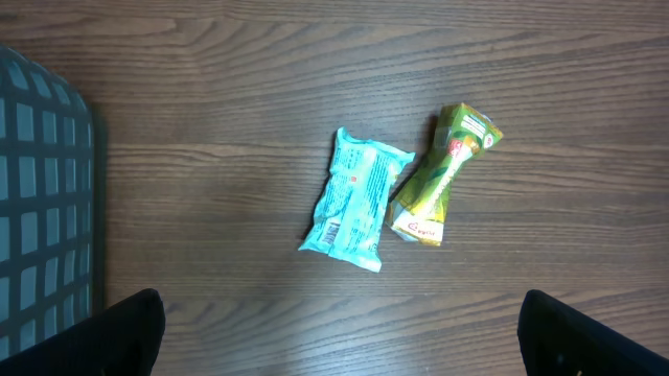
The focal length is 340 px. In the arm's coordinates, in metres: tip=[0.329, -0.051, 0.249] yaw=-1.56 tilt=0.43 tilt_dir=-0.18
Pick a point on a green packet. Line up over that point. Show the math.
Green packet: pixel (467, 135)
Where the gripper would land: (312, 215)
Offset right in the image: about 0.132 m
Offset up in the image: about 0.076 m
Image right, in the arm's axes = (cos(yaw), sin(yaw)) = (cos(-1.56), sin(-1.56)) = (0.011, -1.000)
Image up, in the arm's axes = (-sin(yaw), cos(yaw)) = (1.000, 0.011)
Move = offset right * image right + offset up * image up = 0.132 * (0.011, -1.000) + 0.076 * (1.000, 0.011) = (0.077, -0.131) m
Target = tip + move = (0.329, -0.051) + (0.077, -0.131) = (0.406, -0.182) m
Length of the move = sqrt(0.077^2 + (-0.131)^2) = 0.152 m
Already lined up (within 0.02 m)? 0.152 >= 0.02, so no
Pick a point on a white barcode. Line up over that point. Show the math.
White barcode: pixel (332, 229)
Where the gripper would land: (312, 215)
Offset right in the image: about 0.019 m
Offset up in the image: about -0.012 m
Image right, in the arm's axes = (cos(yaw), sin(yaw)) = (cos(-1.56), sin(-1.56)) = (0.011, -1.000)
Image up, in the arm's axes = (-sin(yaw), cos(yaw)) = (1.000, 0.011)
Move = offset right * image right + offset up * image up = 0.019 * (0.011, -1.000) + (-0.012) * (1.000, 0.011) = (-0.012, -0.019) m
Target = tip + move = (0.329, -0.051) + (-0.012, -0.019) = (0.317, -0.070) m
Length of the move = sqrt((-0.012)^2 + (-0.019)^2) = 0.022 m
Already lined up (within 0.02 m)? 0.022 >= 0.02, so no
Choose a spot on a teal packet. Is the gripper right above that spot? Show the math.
Teal packet: pixel (368, 165)
Where the gripper would land: (312, 215)
Offset right in the image: about 0.052 m
Offset up in the image: about 0.049 m
Image right, in the arm's axes = (cos(yaw), sin(yaw)) = (cos(-1.56), sin(-1.56)) = (0.011, -1.000)
Image up, in the arm's axes = (-sin(yaw), cos(yaw)) = (1.000, 0.011)
Move = offset right * image right + offset up * image up = 0.052 * (0.011, -1.000) + 0.049 * (1.000, 0.011) = (0.050, -0.051) m
Target = tip + move = (0.329, -0.051) + (0.050, -0.051) = (0.379, -0.102) m
Length of the move = sqrt(0.050^2 + (-0.051)^2) = 0.071 m
Lined up (within 0.02 m)? 0.071 >= 0.02, so no
